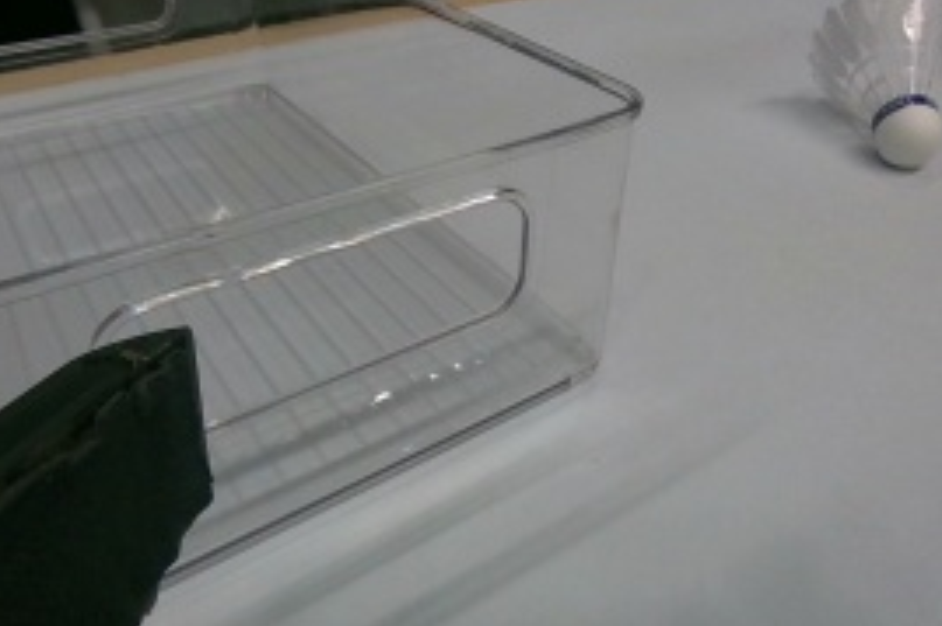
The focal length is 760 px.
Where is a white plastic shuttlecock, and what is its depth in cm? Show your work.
Position in the image: (880, 43)
Endpoints: (809, 63), (938, 76)
Size in the image = √((938 − 809)² + (76 − 63)²) = 130 px
Real size ≈ 5.4 cm
Distance from the camera = focal length × real size ÷ size in the image = 760 × 5.4 ÷ 130 = 31.6 cm
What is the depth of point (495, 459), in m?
0.188
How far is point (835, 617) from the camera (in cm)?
15.8
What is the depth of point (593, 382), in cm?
21.2
